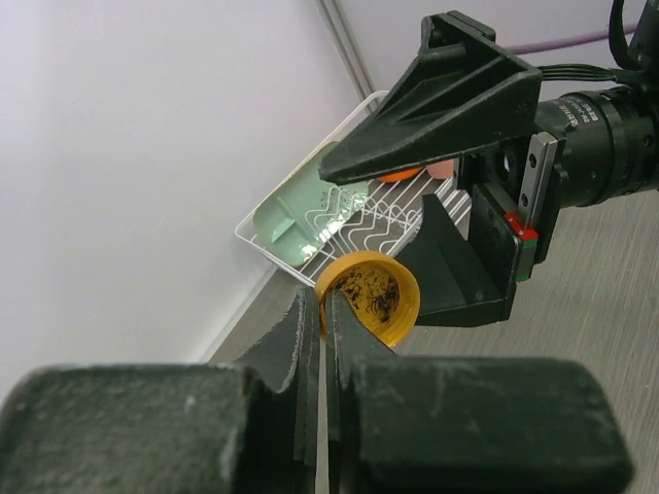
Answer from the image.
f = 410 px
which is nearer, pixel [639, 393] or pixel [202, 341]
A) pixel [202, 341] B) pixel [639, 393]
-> B
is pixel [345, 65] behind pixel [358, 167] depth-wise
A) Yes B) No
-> A
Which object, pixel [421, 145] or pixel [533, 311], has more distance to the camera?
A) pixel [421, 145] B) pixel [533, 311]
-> B
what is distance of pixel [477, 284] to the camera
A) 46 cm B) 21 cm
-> B
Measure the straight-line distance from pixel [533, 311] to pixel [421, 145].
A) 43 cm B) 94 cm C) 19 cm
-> A
